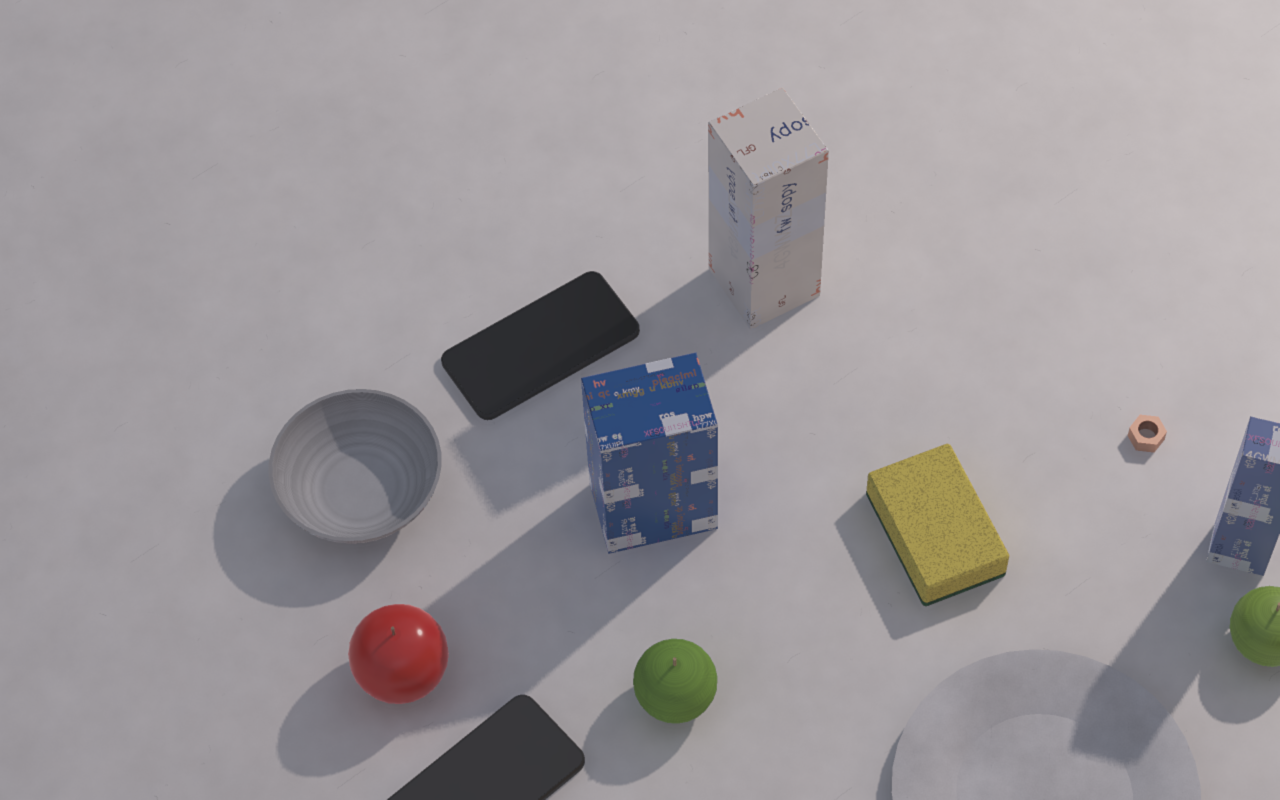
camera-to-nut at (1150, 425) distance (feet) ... 7.3
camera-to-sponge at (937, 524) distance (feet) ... 7.1
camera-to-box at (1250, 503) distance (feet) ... 6.8
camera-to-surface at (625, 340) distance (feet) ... 7.5
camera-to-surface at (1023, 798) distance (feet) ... 6.8
